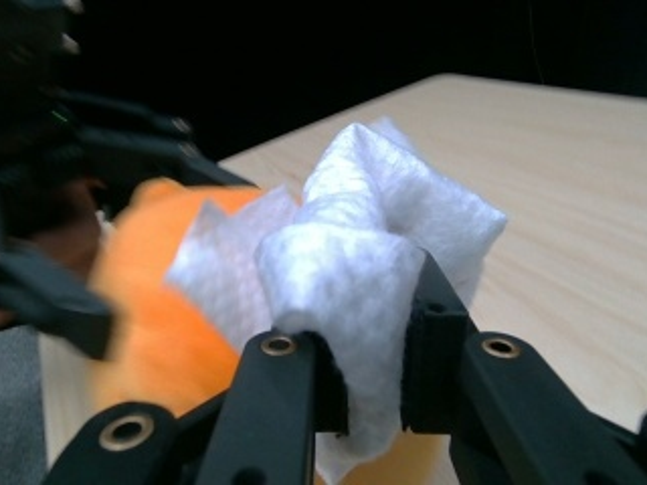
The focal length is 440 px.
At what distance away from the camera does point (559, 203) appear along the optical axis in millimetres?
338

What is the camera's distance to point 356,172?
0.092 meters

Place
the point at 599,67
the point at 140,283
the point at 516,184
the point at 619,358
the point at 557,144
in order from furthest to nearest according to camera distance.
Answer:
1. the point at 599,67
2. the point at 557,144
3. the point at 516,184
4. the point at 619,358
5. the point at 140,283

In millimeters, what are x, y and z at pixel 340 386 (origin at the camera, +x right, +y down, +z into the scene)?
(3, 26, 78)

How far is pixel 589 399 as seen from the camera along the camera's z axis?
0.203 m

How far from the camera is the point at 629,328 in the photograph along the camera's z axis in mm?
231

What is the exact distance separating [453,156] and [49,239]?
0.364 m

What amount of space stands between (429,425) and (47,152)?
7.02 inches

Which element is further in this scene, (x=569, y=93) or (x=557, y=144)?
(x=569, y=93)

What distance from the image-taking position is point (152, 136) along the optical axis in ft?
0.635

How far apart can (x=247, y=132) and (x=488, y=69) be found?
0.827m

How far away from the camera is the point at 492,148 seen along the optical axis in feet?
1.445

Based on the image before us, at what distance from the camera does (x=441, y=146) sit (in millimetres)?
466

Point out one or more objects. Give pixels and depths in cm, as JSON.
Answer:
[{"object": "crumpled white wipe", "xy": [366, 251], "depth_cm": 7.5}, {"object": "toy", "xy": [154, 304], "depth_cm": 10.8}]

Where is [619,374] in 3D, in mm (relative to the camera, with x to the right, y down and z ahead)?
(141, 63, 209)

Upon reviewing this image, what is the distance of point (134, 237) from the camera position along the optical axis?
0.419 ft

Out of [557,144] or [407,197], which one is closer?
[407,197]

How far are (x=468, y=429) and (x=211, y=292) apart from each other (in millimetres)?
57
